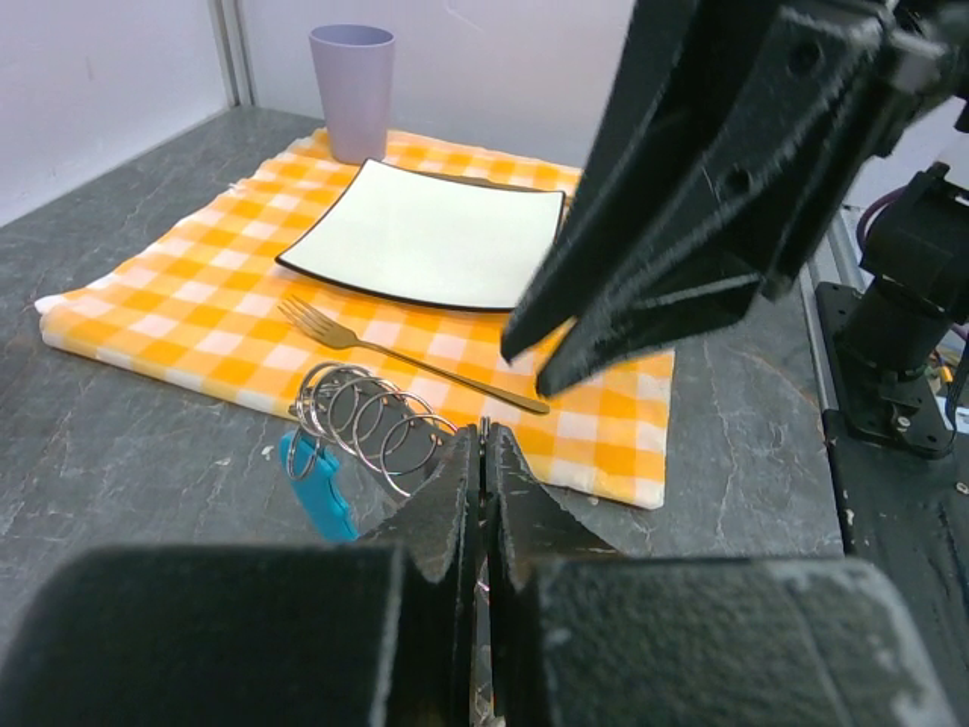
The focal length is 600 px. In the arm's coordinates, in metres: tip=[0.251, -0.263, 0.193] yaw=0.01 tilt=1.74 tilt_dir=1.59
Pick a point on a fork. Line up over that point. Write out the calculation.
Fork: pixel (305, 317)
Where the gripper would land: (471, 708)
Offset right in the picture ≈ -0.133 m
Offset up in the picture ≈ 0.264 m
Picture right, in the arm's axes = (cos(yaw), sin(yaw)) = (cos(0.01), sin(0.01)) = (1.000, 0.010)
Picture up, in the arm's axes = (-sin(yaw), cos(yaw)) = (-0.010, 1.000)
Move = offset right * picture right + offset up * picture up = -0.133 * (1.000, 0.010) + 0.264 * (-0.010, 1.000) = (-0.136, 0.263) m
Target = tip + move = (0.251, -0.263) + (-0.136, 0.263) = (0.115, 0.000) m
Length of the move = sqrt((-0.136)^2 + 0.263^2) = 0.296 m
Lined up before the move (within 0.02 m)? 0.296 >= 0.02, so no
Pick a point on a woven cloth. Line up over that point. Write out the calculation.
Woven cloth: pixel (186, 317)
Where the gripper would land: (471, 708)
Offset right in the picture ≈ -0.219 m
Offset up in the picture ≈ 0.256 m
Picture right, in the arm's axes = (cos(yaw), sin(yaw)) = (cos(0.01), sin(0.01)) = (1.000, 0.010)
Picture up, in the arm's axes = (-sin(yaw), cos(yaw)) = (-0.010, 1.000)
Move = offset right * picture right + offset up * picture up = -0.219 * (1.000, 0.010) + 0.256 * (-0.010, 1.000) = (-0.222, 0.254) m
Target = tip + move = (0.251, -0.263) + (-0.222, 0.254) = (0.029, -0.009) m
Length of the move = sqrt((-0.222)^2 + 0.254^2) = 0.337 m
Lined up before the move (within 0.02 m)? 0.337 >= 0.02, so no
